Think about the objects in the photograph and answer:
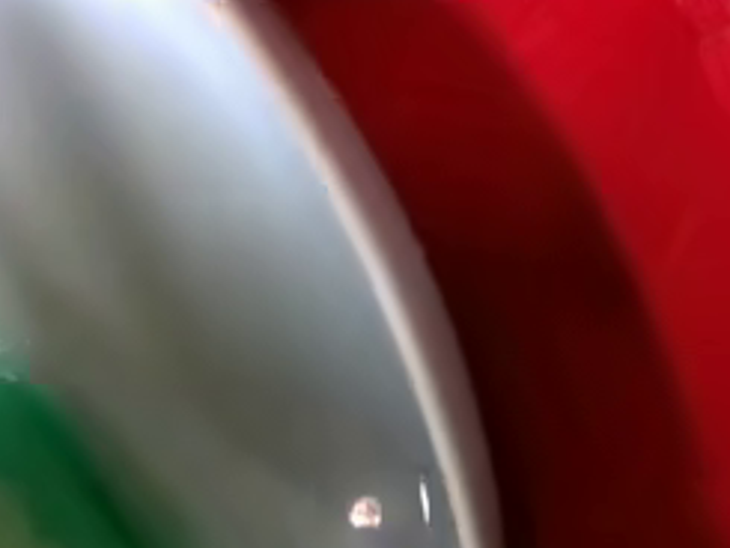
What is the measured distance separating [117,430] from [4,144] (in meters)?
0.037

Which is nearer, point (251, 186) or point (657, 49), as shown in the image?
point (657, 49)

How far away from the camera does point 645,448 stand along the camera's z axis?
0.092 metres

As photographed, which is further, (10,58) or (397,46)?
(10,58)

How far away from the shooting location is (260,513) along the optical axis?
11.5 cm

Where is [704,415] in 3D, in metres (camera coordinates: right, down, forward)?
(0.032, 0.013, 0.088)

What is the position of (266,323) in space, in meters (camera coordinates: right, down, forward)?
(-0.010, 0.005, 0.108)

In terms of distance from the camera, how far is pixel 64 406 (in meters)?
0.125

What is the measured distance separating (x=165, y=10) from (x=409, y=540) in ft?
0.202

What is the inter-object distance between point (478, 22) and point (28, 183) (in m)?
0.061

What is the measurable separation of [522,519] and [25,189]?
70 millimetres

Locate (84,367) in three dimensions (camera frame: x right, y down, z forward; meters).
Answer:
(-0.033, 0.011, 0.122)

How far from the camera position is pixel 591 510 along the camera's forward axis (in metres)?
0.097

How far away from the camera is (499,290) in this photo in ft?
0.311

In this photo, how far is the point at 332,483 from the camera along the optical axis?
10.9 centimetres

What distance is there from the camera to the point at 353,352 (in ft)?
0.339

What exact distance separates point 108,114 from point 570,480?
6.5 cm

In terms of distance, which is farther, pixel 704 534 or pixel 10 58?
pixel 10 58

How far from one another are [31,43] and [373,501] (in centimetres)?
6.5

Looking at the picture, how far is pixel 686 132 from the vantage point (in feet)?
0.268

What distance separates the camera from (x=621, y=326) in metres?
0.090
